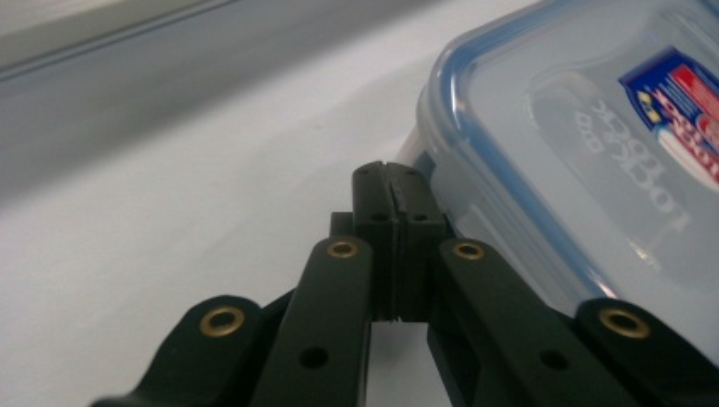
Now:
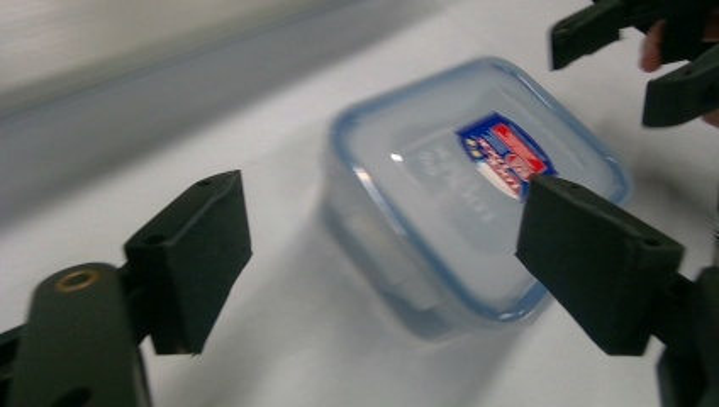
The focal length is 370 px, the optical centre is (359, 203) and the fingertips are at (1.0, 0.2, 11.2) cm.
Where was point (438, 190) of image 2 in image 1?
[603, 177]
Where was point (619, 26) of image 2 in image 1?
out of view
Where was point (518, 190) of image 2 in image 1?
[716, 177]
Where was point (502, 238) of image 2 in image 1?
[705, 259]
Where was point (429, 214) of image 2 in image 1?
[593, 214]
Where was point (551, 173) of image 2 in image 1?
out of view
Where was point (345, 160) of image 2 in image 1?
[458, 119]
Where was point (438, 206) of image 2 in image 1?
[605, 201]
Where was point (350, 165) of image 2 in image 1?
[466, 128]
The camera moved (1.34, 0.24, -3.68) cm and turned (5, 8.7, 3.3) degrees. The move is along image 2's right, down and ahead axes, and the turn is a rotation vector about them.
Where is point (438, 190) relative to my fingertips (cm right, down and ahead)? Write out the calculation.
Same point in image 1: (603, 177)
Lens distortion: small
With the camera's turn undone = (603, 177) rotated by (-5, -8.7, -3.3) degrees = (528, 199)
Disparity in x = 528 - 438 = 90 px
Pixels from centre = 528 - 359 = 169 px
Depth = (focal length · move right - pixels from centre · move ahead) / disparity = (370 · 1.34 - 169 · (-3.68)) / 90 = (495.8 - (-621.92)) / 90 = 1117.72 / 90 = 12.4 cm
Right of the camera = (x - centre x) · depth / focal length = (438 - 359) · 12.4 / 370 = 2.6 cm
Down from the camera = (y - centre y) · depth / focal length = (190 - 203) · 12.4 / 370 = -0.4 cm
Offset = (right, down, depth) - fingertips = (2.6, -0.4, 12.4) - (1.0, 0.2, 11.2) = (1.6, -0.6, 1.2) cm
Between the fingers? maybe
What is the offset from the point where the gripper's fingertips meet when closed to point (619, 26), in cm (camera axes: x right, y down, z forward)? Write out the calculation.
Same point in image 1: out of view, so can't triangulate
Depth by eye ≈ 19.5 cm
Right of the camera ≈ 13.9 cm
Down from the camera ≈ -9.5 cm
Offset = (right, down, depth) - fingertips = (13.9, -9.5, 19.5) - (1.0, 0.2, 11.2) = (12.9, -9.7, 8.3) cm
Between the fingers? no
